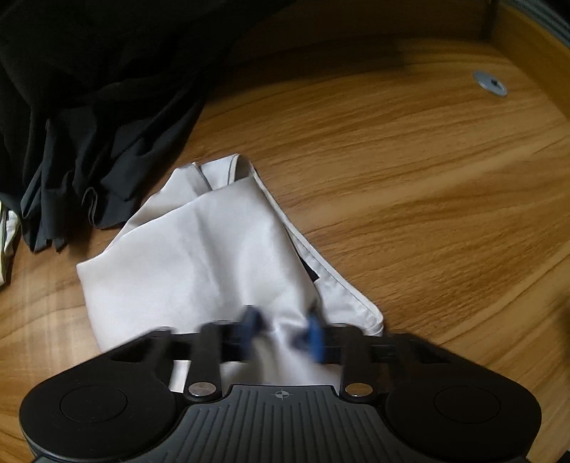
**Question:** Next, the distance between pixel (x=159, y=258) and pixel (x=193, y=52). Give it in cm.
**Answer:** 26 cm.

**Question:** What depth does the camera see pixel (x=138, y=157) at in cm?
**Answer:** 22 cm.

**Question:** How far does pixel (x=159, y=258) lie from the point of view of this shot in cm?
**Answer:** 17 cm.

